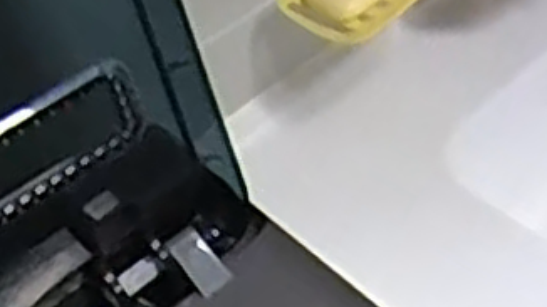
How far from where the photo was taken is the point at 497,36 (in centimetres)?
83.0

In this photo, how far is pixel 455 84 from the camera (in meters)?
0.805

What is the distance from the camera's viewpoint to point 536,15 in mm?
842

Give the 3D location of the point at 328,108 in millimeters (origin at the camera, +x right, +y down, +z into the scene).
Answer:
(39, -33, 761)

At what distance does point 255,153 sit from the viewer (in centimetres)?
75.1

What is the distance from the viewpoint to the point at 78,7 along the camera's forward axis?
1.600 ft

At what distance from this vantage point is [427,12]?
2.667 ft

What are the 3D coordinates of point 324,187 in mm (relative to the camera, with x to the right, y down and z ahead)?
(37, 24, 764)

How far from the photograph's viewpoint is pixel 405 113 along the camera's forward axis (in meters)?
0.783

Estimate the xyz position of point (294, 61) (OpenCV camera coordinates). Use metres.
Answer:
(0.015, -0.066, 0.759)

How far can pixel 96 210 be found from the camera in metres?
0.508

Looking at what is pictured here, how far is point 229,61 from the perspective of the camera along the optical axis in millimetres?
752

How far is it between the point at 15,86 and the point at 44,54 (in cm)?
2.3
